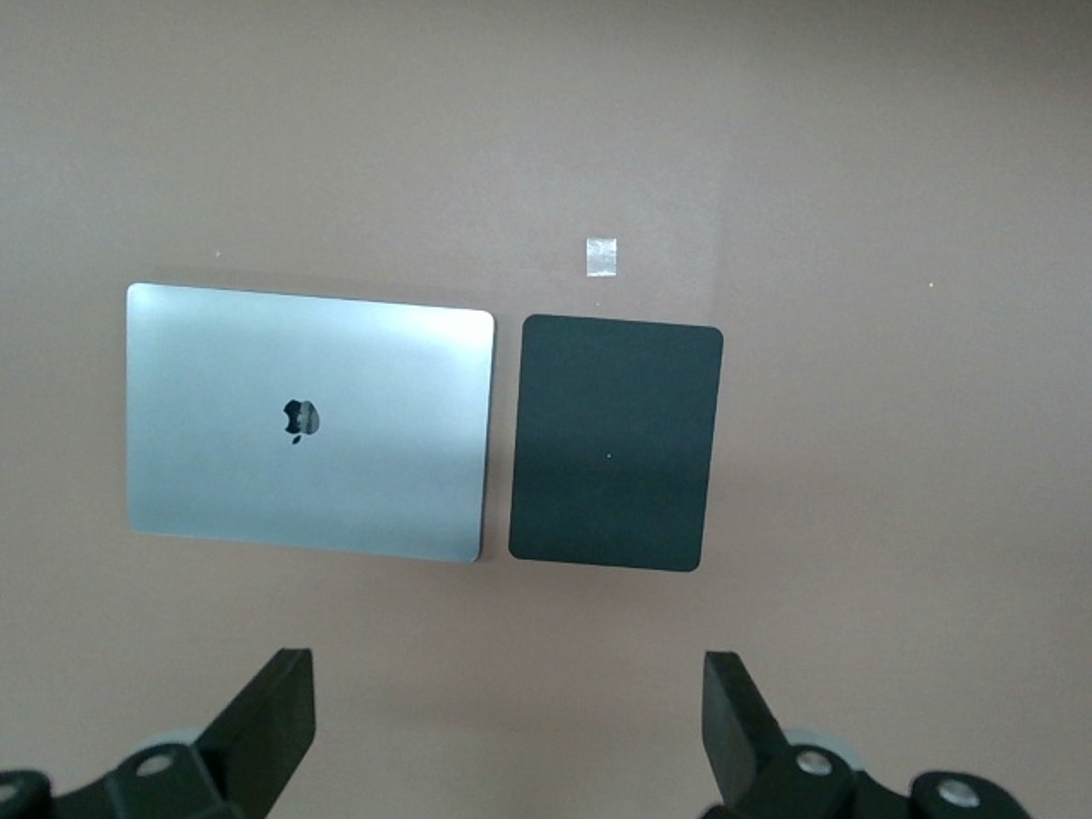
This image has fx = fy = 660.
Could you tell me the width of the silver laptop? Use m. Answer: About 0.207 m
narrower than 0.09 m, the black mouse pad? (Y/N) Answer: N
